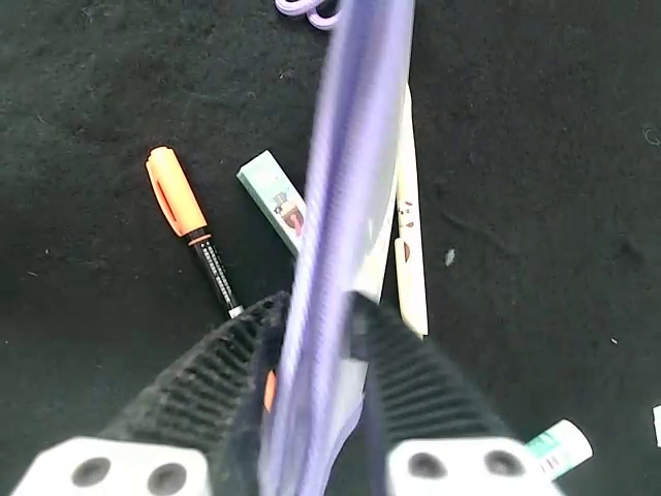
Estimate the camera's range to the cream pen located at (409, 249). Approximately 9.4 inches.
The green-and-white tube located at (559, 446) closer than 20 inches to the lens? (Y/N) Y
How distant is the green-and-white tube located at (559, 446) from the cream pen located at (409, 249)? Just about 5.2 inches.
